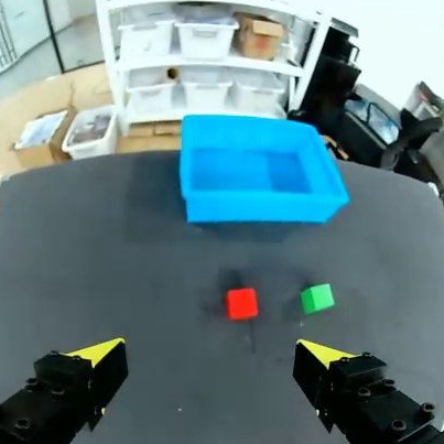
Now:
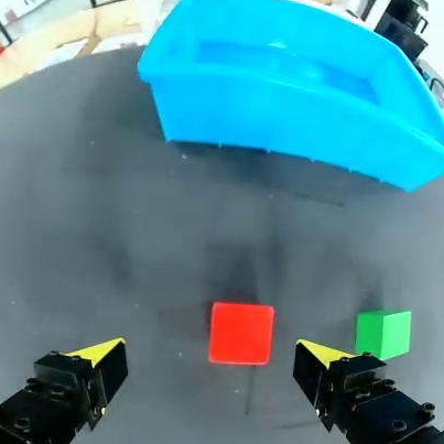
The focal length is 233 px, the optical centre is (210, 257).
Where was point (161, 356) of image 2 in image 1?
[205, 326]
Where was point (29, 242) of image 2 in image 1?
[115, 280]
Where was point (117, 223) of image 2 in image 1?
[172, 265]
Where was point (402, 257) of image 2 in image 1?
[324, 260]
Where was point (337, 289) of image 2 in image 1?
[285, 282]
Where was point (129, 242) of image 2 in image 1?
[180, 274]
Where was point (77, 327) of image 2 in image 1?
[156, 321]
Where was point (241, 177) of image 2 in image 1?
[228, 237]
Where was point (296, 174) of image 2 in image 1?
[255, 230]
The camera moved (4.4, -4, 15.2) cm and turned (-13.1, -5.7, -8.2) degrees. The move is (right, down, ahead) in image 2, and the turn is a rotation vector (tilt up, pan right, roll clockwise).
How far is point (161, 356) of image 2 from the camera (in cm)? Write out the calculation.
Same point in image 1: (205, 326)
Lens distortion: too large to triangulate
Depth by eye ≈ 13.0 cm
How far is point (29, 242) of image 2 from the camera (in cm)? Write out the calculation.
Same point in image 1: (115, 280)
Lens distortion: too large to triangulate
Depth by eye ≈ 13.5 cm
